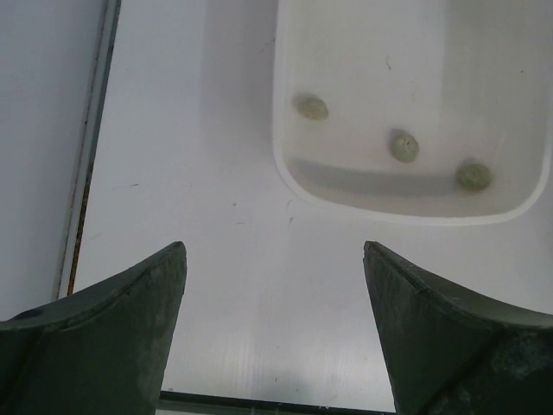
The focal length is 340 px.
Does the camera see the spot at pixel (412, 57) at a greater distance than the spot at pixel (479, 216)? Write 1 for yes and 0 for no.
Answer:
1
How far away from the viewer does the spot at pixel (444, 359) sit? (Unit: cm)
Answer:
7.7 centimeters.
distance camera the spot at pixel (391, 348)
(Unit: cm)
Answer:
11.3 centimeters.
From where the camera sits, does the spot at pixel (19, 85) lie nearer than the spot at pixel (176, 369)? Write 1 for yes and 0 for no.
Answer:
1
